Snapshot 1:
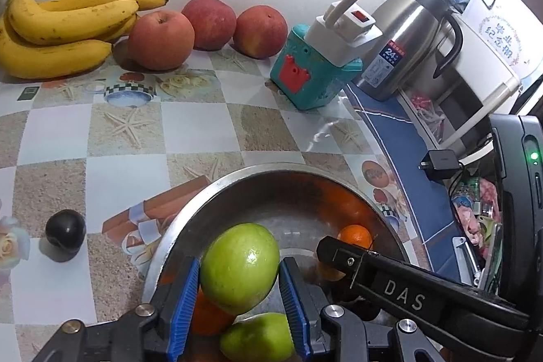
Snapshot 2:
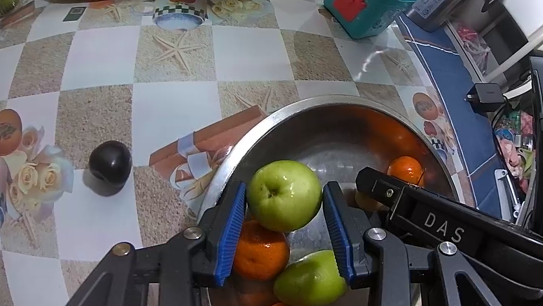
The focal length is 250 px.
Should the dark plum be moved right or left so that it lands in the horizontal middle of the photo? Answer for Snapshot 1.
Right
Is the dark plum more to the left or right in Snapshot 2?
Left
